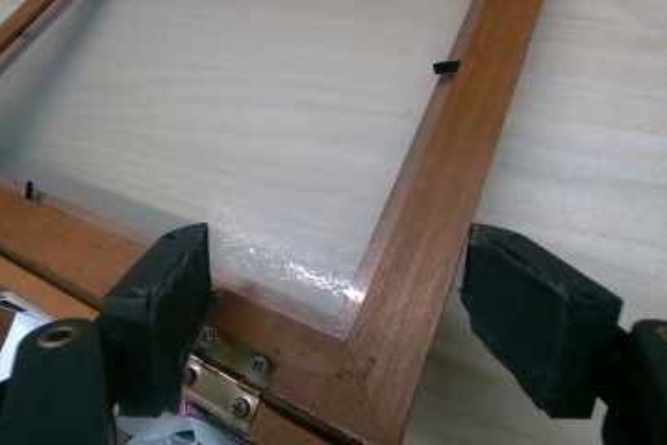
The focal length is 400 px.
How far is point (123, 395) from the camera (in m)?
0.07
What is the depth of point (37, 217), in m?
0.14
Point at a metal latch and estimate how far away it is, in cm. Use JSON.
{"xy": [228, 369], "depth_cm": 9.5}
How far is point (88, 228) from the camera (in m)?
0.13
